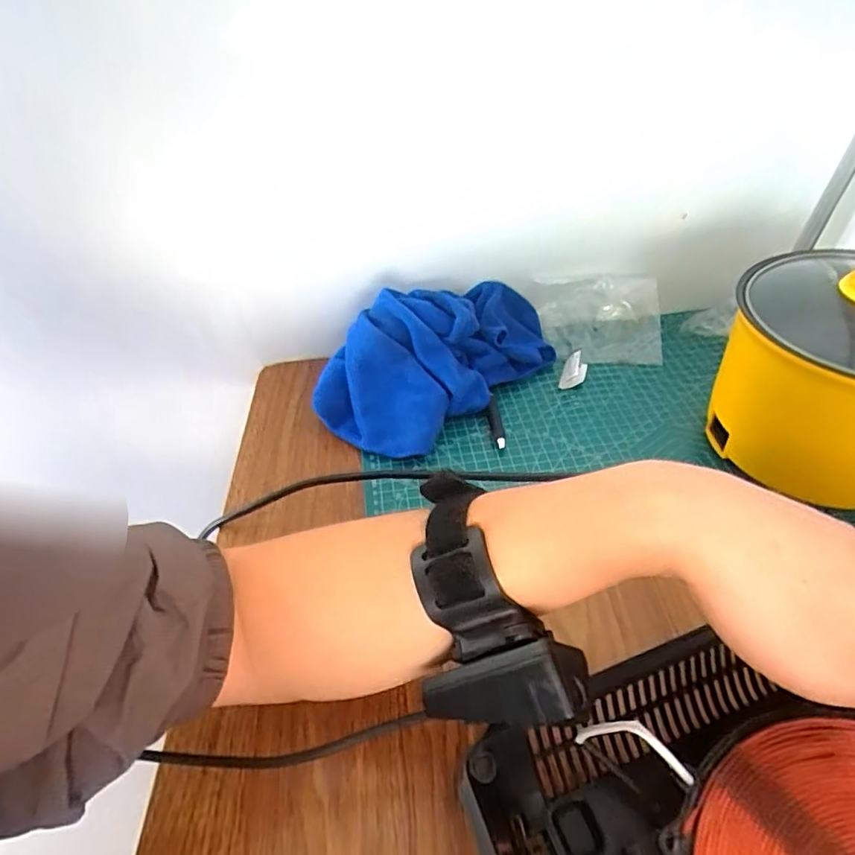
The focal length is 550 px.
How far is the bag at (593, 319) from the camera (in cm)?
55.4
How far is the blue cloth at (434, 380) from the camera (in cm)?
50.6
